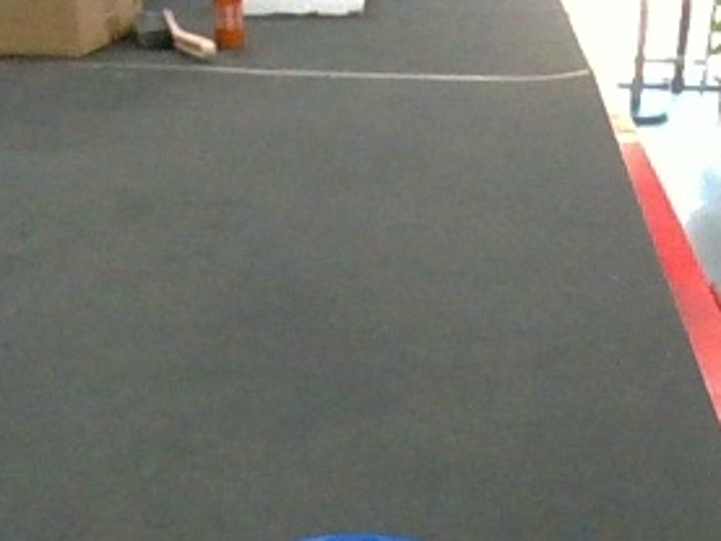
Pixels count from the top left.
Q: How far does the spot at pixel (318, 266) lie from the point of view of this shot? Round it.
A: 83cm
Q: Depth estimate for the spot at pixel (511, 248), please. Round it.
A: 86cm
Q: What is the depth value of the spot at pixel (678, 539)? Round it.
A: 46cm
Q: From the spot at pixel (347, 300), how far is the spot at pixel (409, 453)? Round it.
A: 23cm
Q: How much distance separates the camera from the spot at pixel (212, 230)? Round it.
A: 90cm
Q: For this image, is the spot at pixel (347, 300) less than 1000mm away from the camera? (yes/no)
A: yes
